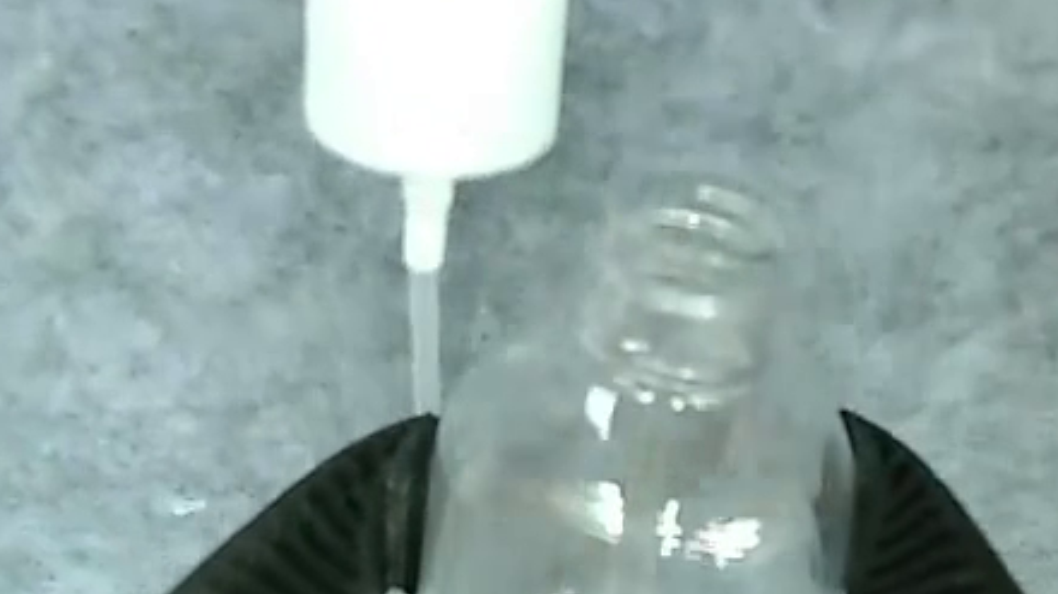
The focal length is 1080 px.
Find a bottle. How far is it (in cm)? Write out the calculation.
Pixel: (633, 559)
Edges: (432, 486), (845, 539)
Span in pixels = sqrt((845 - 432)^2 + (539 - 486)^2) = 416 px
True span: about 4.2 cm
Distance = focal length * true span / span in pixels = 1080 * 4.2 / 416 = 10.9 cm
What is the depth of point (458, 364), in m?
0.131
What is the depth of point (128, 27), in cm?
10.9
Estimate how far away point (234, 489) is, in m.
0.147
